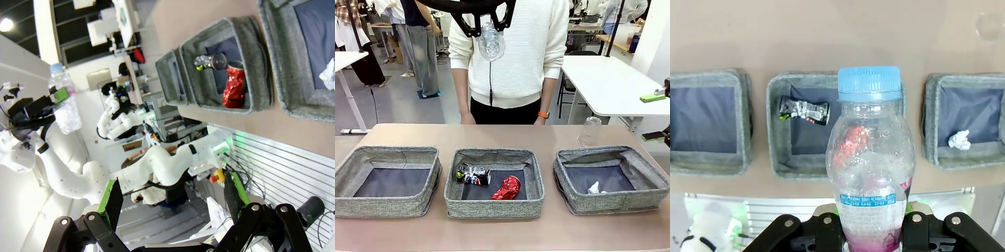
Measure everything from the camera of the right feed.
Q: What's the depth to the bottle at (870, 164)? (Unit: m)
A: 0.098 meters
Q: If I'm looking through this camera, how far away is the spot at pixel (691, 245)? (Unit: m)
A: 0.552 meters
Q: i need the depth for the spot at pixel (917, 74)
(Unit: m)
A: 0.573 meters
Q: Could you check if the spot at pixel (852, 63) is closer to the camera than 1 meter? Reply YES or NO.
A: YES
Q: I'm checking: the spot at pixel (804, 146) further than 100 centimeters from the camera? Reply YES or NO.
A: NO
